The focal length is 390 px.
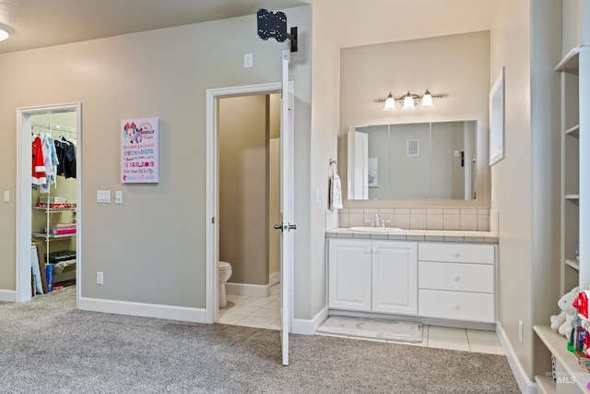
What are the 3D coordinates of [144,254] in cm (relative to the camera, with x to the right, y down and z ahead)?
(-138, 52, 357)

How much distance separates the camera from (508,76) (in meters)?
2.64

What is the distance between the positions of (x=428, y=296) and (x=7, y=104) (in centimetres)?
455

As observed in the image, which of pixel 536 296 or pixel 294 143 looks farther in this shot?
pixel 294 143

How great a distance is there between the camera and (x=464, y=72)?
12.1ft

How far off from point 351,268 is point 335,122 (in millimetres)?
1458

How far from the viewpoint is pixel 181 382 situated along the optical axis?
7.34 ft

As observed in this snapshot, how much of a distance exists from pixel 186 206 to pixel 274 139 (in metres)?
1.81

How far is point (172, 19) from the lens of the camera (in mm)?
3326

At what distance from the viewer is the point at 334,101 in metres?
3.85

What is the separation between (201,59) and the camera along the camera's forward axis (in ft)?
11.2

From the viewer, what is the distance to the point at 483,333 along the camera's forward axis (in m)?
3.09

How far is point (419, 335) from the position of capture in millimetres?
3006

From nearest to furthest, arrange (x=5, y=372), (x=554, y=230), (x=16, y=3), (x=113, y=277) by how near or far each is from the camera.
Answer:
(x=554, y=230)
(x=5, y=372)
(x=16, y=3)
(x=113, y=277)

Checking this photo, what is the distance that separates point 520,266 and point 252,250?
2.77 m

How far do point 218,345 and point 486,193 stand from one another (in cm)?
268

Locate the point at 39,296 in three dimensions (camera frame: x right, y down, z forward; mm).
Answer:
(-2778, 1081, 4234)

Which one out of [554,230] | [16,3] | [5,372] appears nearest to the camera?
[554,230]

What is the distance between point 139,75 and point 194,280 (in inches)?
76.2

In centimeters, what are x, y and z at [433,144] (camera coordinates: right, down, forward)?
(134, -51, 376)

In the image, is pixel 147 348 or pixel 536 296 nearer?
pixel 536 296

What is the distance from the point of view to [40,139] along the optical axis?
14.6ft

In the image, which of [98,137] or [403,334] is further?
[98,137]
